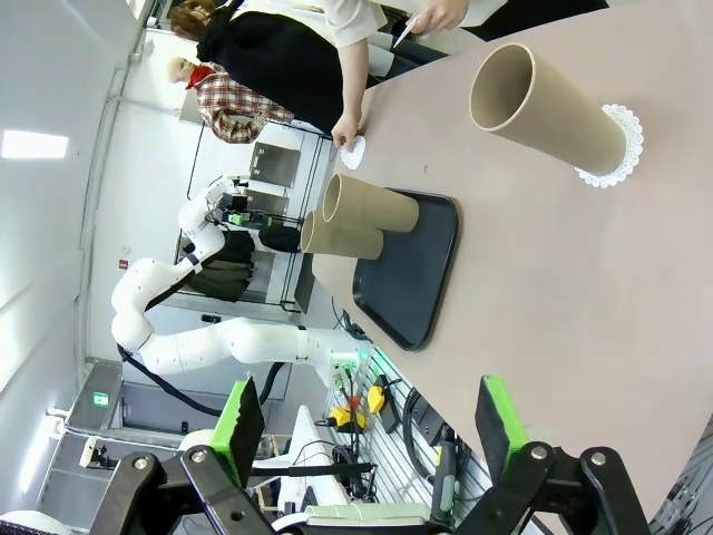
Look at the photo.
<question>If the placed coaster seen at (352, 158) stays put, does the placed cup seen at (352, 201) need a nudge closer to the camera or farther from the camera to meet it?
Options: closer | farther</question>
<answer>farther</answer>
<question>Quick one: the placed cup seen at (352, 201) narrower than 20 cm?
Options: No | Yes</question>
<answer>Yes</answer>
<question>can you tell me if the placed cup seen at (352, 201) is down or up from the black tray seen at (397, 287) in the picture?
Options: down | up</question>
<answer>up</answer>
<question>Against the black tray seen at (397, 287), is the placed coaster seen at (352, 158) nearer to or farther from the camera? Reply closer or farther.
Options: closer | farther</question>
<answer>farther</answer>
